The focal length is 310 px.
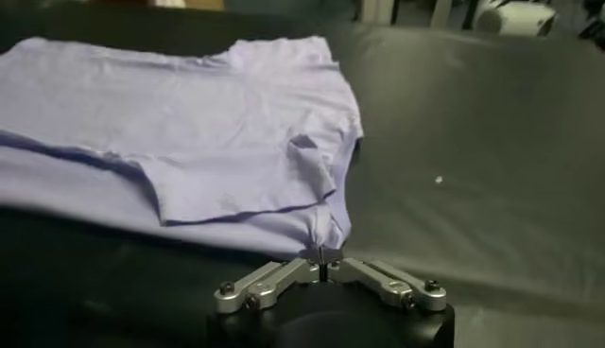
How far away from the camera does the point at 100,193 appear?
0.915 ft

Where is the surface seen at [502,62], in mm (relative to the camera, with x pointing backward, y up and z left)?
(-494, 187, -317)

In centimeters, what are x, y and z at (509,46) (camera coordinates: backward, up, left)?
(-53.4, 23.0, -35.5)

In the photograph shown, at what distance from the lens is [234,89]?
39.8 cm

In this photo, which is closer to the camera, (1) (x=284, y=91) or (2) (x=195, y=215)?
(2) (x=195, y=215)

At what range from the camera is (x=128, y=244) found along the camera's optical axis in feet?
0.869

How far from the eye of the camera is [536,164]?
1.098 feet

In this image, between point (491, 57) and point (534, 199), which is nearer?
point (534, 199)

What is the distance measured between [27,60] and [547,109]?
2.431 feet

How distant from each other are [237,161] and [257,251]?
0.289 feet

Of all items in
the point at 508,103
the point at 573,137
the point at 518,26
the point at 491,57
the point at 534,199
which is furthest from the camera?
the point at 518,26

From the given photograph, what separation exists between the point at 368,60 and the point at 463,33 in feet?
0.721

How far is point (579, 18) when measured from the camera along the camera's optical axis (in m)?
2.679

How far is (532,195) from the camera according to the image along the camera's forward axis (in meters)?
0.303

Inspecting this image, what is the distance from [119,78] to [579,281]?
21.76 inches

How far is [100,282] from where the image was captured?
0.787 feet

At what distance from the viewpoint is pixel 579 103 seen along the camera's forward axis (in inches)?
16.36

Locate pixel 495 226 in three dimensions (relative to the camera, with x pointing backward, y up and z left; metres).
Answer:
(-0.277, -0.042, -0.172)

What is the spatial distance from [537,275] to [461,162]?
0.132 metres

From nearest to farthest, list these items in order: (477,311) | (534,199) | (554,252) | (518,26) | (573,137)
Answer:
(477,311), (554,252), (534,199), (573,137), (518,26)

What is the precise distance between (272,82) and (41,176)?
0.884 ft

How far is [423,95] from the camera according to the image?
16.84 inches

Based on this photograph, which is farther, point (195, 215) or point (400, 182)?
point (400, 182)
